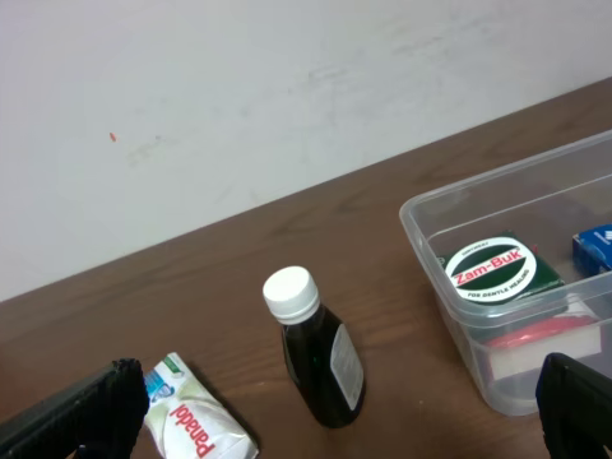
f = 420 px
Prompt: How far does the hand have to reach forward to get level with the white cap seen at 291,288 (mm)?
Response: about 128 mm

Prompt: the bottle seen at 324,367 less than 360 mm from the end effector fingertips
Response: yes

Prompt: Q: lateral offset of the white cap seen at 291,288 from the end effector's fingertips. Report lengths in mm.
Response: left by 23 mm

